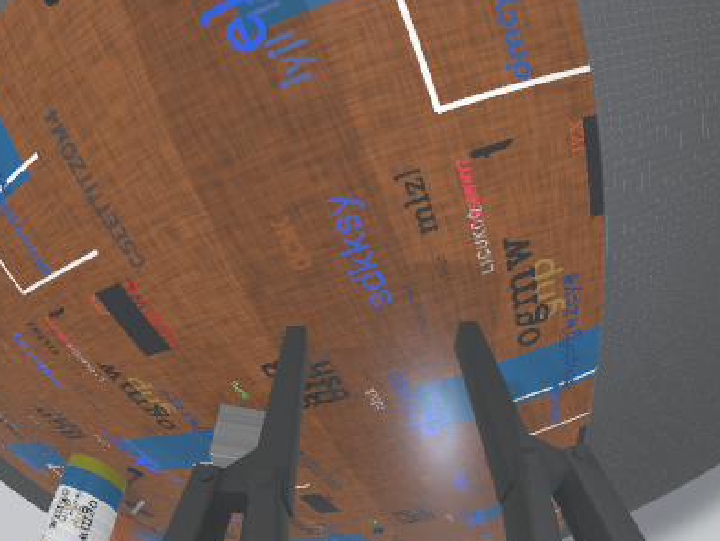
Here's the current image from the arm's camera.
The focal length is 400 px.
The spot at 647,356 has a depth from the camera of 1412 mm.
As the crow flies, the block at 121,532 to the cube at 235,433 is 375 mm.
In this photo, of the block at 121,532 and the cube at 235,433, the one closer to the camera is the cube.
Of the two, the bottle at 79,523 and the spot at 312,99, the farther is the bottle at 79,523.
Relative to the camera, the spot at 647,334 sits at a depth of 1326 mm.
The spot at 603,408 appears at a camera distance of 1610 mm.
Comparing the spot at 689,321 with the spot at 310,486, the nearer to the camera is the spot at 310,486.
